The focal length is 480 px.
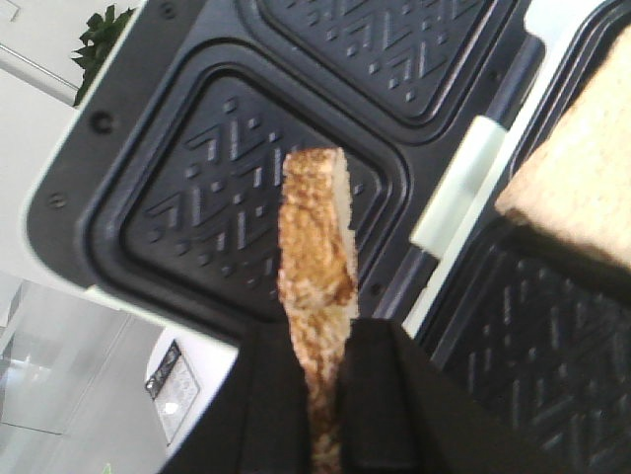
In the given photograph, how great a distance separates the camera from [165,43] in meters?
0.204

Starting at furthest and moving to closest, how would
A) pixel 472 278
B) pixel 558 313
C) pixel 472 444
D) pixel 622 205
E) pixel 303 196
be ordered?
pixel 472 278, pixel 558 313, pixel 622 205, pixel 303 196, pixel 472 444

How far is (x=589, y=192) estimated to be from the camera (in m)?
0.197

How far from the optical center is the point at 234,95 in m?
0.220

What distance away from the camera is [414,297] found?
10.22 inches

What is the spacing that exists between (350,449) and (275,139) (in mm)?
168

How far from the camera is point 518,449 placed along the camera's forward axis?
7.4 cm

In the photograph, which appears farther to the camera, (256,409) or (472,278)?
(472,278)

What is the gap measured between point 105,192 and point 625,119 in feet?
0.707

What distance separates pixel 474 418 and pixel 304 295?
0.039 meters

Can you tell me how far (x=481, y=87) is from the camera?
0.262 meters

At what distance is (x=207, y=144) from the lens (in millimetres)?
219

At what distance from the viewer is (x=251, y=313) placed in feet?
0.780

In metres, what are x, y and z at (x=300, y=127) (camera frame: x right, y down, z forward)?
(-0.006, -0.047, 0.234)

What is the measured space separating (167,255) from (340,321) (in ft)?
0.441

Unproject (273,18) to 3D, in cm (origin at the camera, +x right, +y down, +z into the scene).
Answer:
(-1.8, -9.3, 22.0)

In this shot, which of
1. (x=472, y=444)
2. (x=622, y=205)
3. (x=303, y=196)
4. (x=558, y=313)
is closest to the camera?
(x=472, y=444)

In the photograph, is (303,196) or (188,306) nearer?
(303,196)

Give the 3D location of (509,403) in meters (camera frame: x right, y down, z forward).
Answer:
(0.082, 0.074, 0.205)

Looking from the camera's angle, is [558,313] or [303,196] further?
[558,313]

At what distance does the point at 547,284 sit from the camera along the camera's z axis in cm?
21.5

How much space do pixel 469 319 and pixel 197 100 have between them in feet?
0.537
